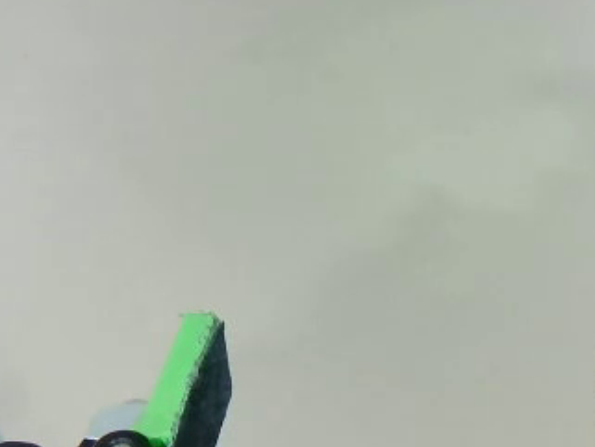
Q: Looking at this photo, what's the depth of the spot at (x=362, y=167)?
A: As far as I can tell, the spot at (x=362, y=167) is 35.5 cm from the camera.
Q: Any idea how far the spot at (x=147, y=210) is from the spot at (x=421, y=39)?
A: The real-world distance between the spot at (x=147, y=210) and the spot at (x=421, y=39) is approximately 17.1 cm.
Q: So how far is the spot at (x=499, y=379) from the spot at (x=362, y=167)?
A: In the real scene, the spot at (x=499, y=379) and the spot at (x=362, y=167) are separated by 16.1 cm, point to point.
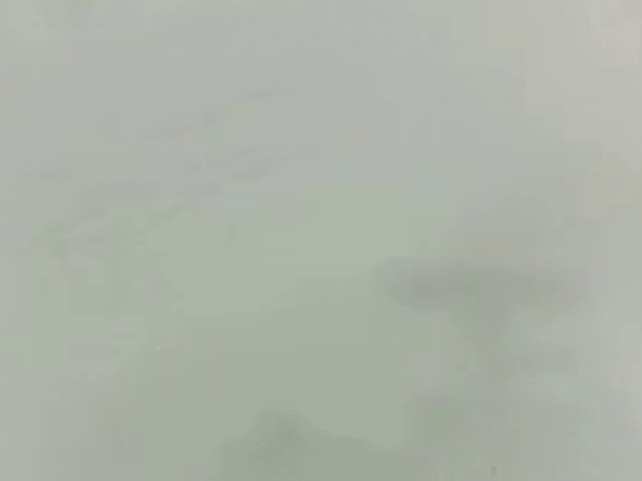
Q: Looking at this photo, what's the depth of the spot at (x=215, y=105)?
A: As far as I can tell, the spot at (x=215, y=105) is 35.0 cm from the camera.
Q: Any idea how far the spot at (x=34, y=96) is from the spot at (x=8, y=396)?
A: The real-world distance between the spot at (x=34, y=96) and the spot at (x=8, y=396) is approximately 12.1 cm.
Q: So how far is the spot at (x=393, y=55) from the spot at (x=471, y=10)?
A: In the real scene, the spot at (x=393, y=55) and the spot at (x=471, y=10) are separated by 4.7 cm, point to point.
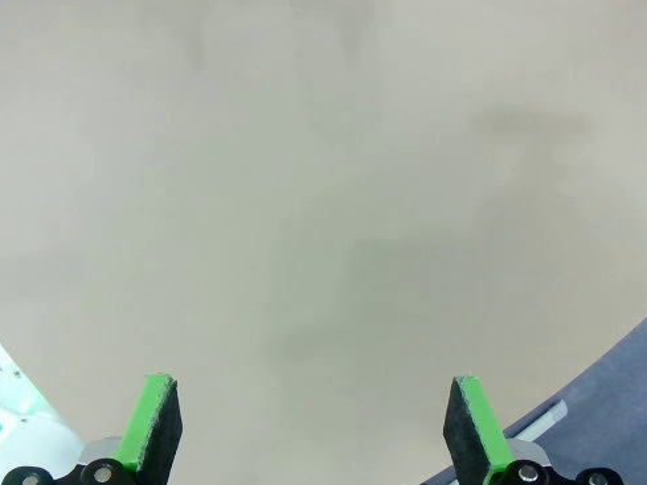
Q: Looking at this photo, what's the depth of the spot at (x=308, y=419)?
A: As far as I can tell, the spot at (x=308, y=419) is 34.4 cm from the camera.
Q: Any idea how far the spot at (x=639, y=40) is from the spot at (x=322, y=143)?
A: The real-world distance between the spot at (x=639, y=40) and the spot at (x=322, y=143) is approximately 27.9 cm.
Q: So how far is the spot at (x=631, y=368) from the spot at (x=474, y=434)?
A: In the real scene, the spot at (x=631, y=368) and the spot at (x=474, y=434) are separated by 167.2 cm, point to point.
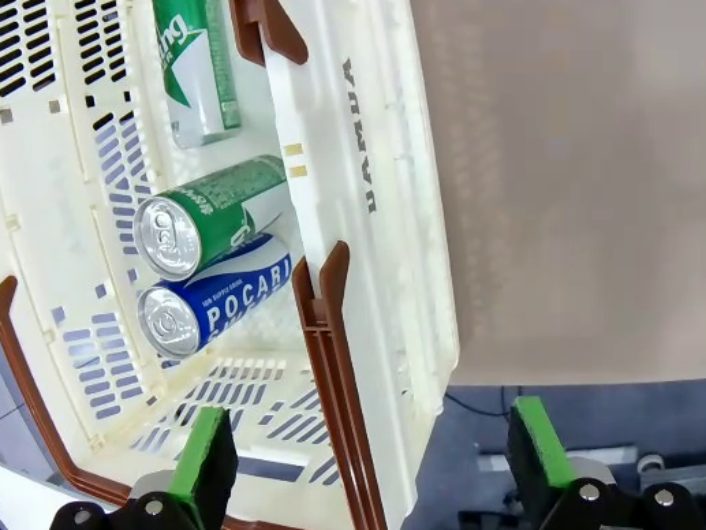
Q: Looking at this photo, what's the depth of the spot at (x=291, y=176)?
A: As far as I can tell, the spot at (x=291, y=176) is 16.5 cm from the camera.
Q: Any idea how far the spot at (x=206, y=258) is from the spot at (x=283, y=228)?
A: The real-world distance between the spot at (x=206, y=258) and the spot at (x=283, y=228) is approximately 12.0 cm.
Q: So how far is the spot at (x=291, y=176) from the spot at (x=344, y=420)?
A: In the real scene, the spot at (x=291, y=176) and the spot at (x=344, y=420) are separated by 9.3 cm, point to point.
